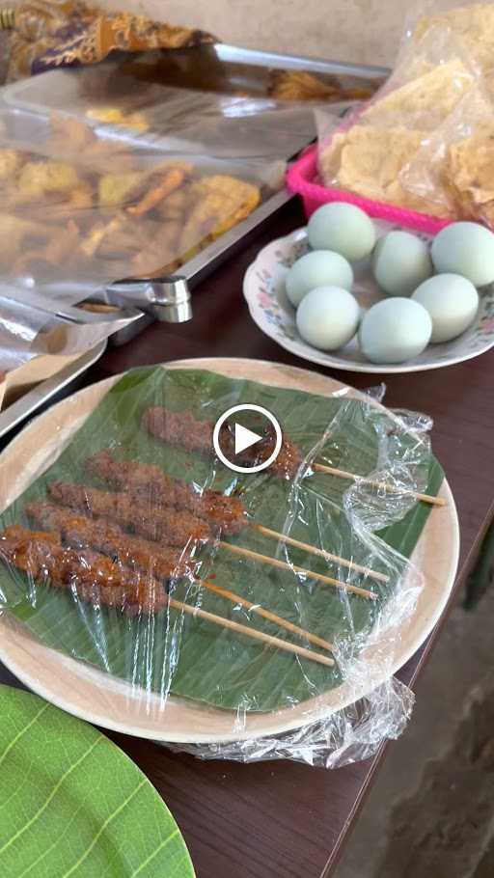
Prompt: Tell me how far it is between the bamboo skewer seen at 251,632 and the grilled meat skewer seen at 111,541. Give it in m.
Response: 0.099

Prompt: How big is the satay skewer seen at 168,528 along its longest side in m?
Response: 0.201

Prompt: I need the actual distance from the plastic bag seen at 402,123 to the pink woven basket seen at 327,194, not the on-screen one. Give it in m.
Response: 0.100

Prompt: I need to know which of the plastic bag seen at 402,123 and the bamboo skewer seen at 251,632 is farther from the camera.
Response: plastic bag

